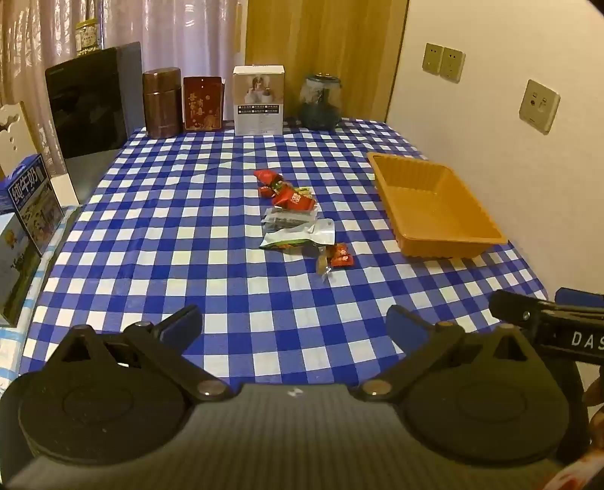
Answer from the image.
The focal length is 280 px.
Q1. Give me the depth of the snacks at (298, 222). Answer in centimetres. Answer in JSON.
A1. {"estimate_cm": 43.9}

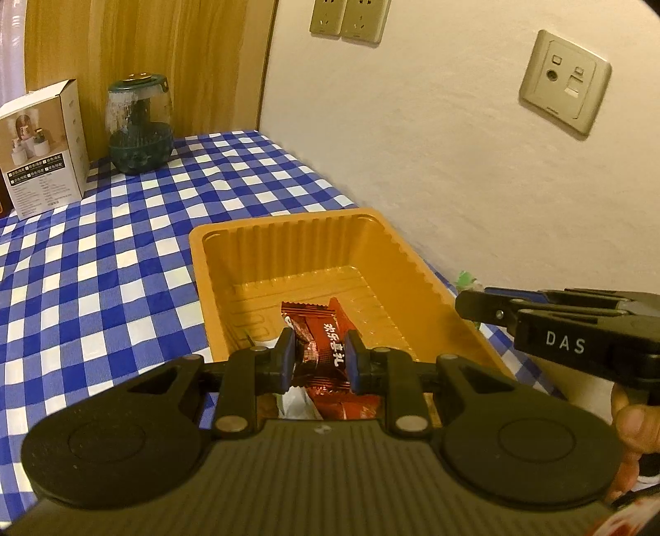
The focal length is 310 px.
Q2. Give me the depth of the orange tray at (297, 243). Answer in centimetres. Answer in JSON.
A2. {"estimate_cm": 33.1}

